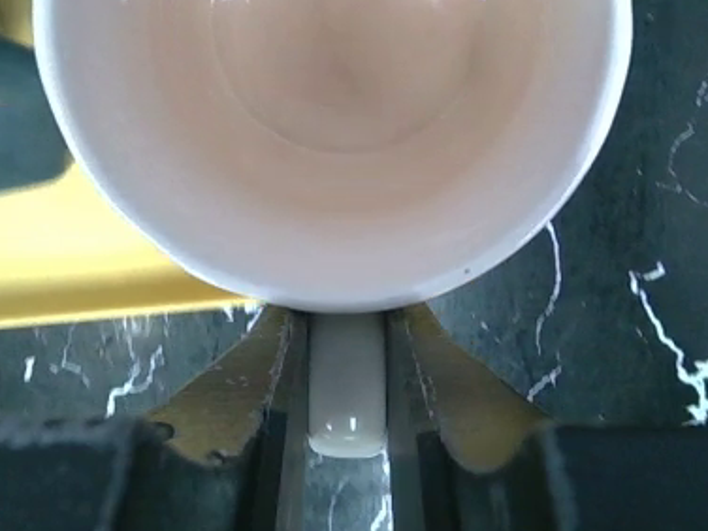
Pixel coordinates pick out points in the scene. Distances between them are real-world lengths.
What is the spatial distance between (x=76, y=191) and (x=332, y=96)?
0.379 ft

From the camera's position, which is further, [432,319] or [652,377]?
[652,377]

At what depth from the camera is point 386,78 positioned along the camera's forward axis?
125mm

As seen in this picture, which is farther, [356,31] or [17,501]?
[356,31]

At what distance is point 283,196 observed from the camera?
0.389ft

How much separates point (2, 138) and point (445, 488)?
0.09 metres

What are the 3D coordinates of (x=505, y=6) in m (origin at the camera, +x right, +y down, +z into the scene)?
(0.024, -0.041, 0.113)

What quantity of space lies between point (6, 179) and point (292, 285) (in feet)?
0.16

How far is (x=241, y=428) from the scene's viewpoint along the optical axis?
79mm

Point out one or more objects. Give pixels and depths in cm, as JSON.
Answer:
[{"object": "handle", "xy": [347, 392], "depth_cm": 11.9}]

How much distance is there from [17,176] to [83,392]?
148mm

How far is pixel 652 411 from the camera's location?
0.24 meters

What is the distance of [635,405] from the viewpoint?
24.3 cm

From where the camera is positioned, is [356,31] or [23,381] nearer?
[356,31]

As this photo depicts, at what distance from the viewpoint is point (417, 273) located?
10.5cm

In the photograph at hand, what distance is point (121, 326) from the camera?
234 millimetres

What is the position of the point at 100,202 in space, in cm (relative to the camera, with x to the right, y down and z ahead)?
(-7.4, -1.8, 21.4)

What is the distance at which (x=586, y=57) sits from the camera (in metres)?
0.10
